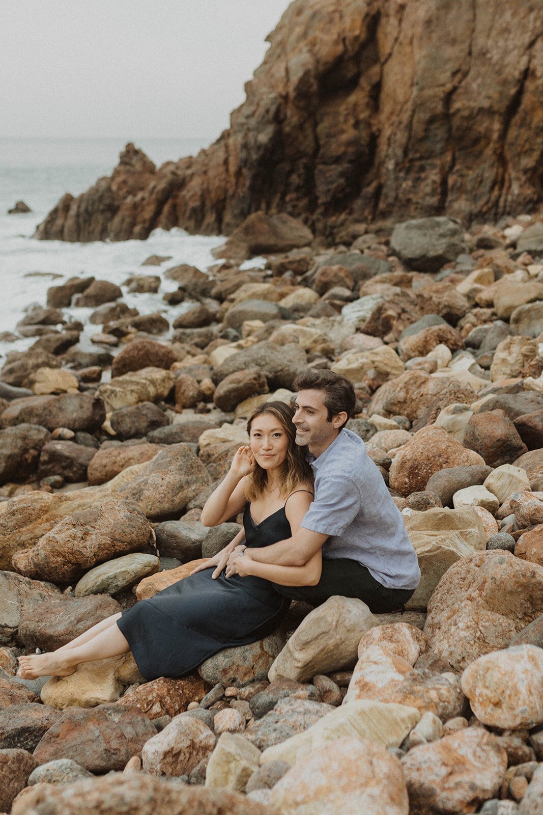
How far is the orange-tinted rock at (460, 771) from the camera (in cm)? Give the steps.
Opposite edges: (400, 762), (507, 761)
Actual size ~ 36.0 cm
Apparent size = sqrt((507 - 400)**2 + (762 - 761)**2) = 107 px
Focal length ~ 690 px
Depth = focal length * actual size / apparent size = 690 * 36.0 / 107 = 232.1 cm
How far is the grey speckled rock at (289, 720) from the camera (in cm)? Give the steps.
Opposite edges: (261, 751), (327, 704)
Actual size ~ 35.0 cm
Apparent size = sqrt((327 - 261)**2 + (751 - 704)**2) = 81 px
Depth = focal length * actual size / apparent size = 690 * 35.0 / 81 = 298.1 cm
